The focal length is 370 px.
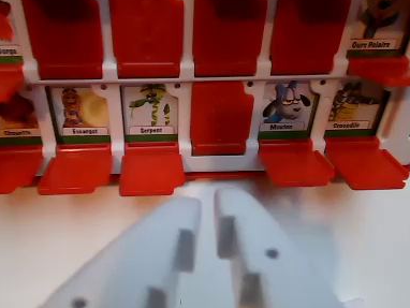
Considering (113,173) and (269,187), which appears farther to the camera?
(269,187)

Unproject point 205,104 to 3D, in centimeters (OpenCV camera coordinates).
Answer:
(0.0, -2.2, 16.3)

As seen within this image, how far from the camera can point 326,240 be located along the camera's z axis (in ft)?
0.63

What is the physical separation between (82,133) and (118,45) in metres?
0.05

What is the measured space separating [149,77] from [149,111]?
0.89 inches

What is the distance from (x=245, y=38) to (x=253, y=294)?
104mm

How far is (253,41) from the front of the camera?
0.493ft

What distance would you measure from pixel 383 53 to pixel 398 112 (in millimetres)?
28

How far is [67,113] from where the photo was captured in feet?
0.54

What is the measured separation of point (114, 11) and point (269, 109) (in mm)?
82

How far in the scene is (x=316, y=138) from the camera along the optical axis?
0.18 m

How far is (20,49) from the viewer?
0.468 ft

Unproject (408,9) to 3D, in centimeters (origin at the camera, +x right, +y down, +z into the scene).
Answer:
(8.0, -5.7, 15.6)

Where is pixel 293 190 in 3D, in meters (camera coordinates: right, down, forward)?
(0.046, 0.019, 0.198)

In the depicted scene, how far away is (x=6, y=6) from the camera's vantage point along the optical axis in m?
0.14

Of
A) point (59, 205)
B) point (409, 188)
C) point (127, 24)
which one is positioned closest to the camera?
point (127, 24)

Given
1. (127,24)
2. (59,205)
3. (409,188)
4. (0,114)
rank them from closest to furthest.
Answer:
(127,24) < (0,114) < (59,205) < (409,188)

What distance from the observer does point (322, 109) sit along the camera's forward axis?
0.572 ft

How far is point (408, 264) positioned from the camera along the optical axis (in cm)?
19.4

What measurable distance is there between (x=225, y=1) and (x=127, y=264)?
0.348ft

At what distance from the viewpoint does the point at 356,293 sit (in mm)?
186

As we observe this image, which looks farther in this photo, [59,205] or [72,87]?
[59,205]
